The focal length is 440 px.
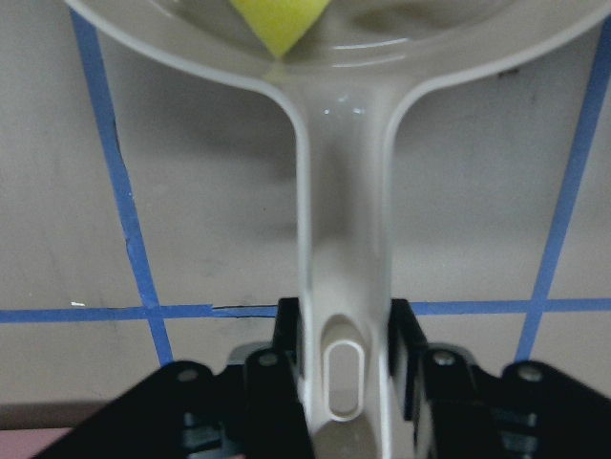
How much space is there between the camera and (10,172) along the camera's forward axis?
22.8 centimetres

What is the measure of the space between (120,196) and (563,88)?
230 millimetres

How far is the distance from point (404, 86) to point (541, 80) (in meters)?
0.10

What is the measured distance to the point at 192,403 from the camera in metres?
0.10

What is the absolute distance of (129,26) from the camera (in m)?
0.15

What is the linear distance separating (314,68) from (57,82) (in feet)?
0.42

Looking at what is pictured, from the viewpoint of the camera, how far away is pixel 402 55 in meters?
0.17

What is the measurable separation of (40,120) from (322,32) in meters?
0.15

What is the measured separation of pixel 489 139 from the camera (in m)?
0.22

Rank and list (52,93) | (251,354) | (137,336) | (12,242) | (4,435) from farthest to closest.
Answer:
1. (4,435)
2. (137,336)
3. (12,242)
4. (52,93)
5. (251,354)

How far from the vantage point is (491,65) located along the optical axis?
147 mm

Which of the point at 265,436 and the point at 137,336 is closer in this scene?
the point at 265,436

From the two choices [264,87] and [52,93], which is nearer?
[264,87]

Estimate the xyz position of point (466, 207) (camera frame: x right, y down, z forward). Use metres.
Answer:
(0.084, -0.011, 0.238)

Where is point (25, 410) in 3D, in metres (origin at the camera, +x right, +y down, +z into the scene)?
(-0.190, 0.121, 0.293)

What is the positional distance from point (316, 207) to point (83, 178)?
138 mm

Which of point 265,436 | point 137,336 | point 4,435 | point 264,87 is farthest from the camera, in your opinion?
point 4,435

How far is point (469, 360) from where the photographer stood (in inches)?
4.31

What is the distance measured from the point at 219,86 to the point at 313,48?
0.06m

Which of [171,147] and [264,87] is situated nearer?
[264,87]

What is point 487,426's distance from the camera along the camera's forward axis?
0.271 feet

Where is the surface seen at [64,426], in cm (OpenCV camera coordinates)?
(-16.6, 13.4, 29.9)

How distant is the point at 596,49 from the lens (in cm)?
20.6
